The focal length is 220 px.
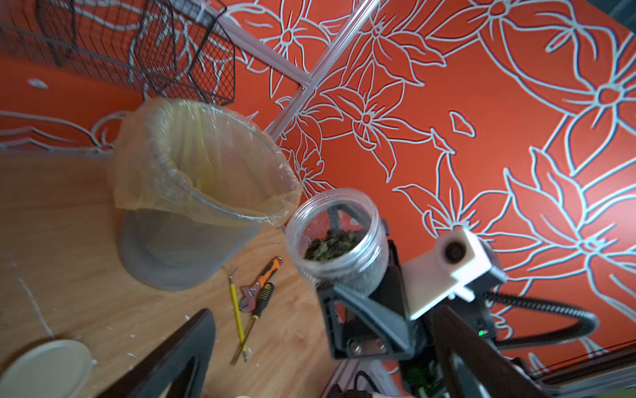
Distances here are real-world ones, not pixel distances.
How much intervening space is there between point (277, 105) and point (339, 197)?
2.338ft

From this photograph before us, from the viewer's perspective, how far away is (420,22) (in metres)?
0.637

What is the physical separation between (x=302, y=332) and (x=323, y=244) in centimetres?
54.7

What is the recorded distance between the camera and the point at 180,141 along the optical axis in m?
0.429

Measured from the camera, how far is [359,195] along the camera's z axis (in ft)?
0.614

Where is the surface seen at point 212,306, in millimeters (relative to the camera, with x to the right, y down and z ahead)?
(-243, 238, 496)

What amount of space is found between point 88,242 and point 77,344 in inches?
6.71

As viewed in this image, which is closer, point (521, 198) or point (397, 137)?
point (521, 198)

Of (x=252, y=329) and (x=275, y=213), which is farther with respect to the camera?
(x=252, y=329)

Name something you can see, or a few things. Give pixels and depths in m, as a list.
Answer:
- screwdriver (261, 300): 0.565 m

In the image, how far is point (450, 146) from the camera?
0.616m

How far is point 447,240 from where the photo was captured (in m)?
0.210

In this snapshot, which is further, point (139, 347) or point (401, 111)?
point (401, 111)

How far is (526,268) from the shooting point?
55.0 centimetres

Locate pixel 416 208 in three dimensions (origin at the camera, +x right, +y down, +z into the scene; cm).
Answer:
(28.5, 4.5, 66.8)

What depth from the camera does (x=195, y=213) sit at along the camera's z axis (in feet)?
1.005

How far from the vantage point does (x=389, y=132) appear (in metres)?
0.696

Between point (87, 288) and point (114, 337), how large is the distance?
9.2 cm
